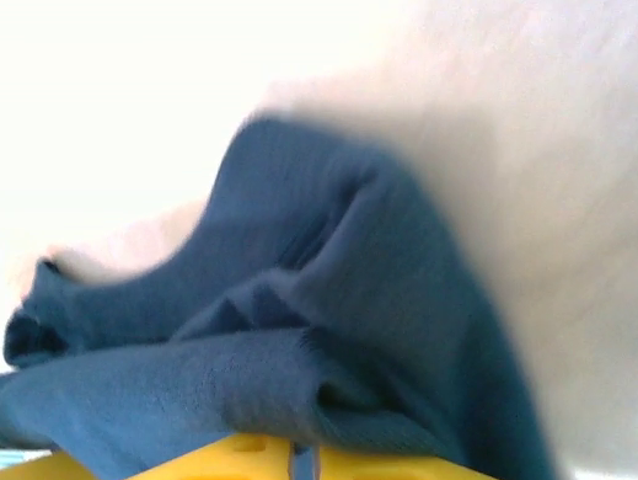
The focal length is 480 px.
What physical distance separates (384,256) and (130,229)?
0.295 feet

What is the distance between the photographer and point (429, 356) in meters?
0.079

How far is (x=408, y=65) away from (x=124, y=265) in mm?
116

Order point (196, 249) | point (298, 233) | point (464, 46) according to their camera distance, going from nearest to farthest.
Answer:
1. point (464, 46)
2. point (298, 233)
3. point (196, 249)

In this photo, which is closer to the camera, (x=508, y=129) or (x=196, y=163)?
(x=508, y=129)

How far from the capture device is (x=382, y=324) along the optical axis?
0.079 meters

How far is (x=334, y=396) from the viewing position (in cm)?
7.5

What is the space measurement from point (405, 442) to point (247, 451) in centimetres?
2.5

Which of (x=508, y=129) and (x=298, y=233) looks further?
(x=298, y=233)

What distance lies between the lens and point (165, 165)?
0.116m

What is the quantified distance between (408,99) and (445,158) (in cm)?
1.0

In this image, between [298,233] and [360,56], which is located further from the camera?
[298,233]

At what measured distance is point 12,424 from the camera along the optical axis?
0.545 ft

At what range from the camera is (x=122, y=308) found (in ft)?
0.499

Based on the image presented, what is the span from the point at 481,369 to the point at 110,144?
0.348 feet

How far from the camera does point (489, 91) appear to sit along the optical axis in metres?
0.065

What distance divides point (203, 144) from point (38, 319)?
0.141 meters

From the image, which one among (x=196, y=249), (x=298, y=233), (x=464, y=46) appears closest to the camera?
(x=464, y=46)

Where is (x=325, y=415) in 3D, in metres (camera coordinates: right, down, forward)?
(0.001, 0.027, 0.073)

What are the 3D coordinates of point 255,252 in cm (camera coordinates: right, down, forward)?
(-1.4, 0.3, 10.4)

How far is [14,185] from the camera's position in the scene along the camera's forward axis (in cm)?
18.4

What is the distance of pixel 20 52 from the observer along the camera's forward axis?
0.450 feet

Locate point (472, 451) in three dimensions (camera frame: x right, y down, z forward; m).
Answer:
(0.026, 0.036, 0.082)
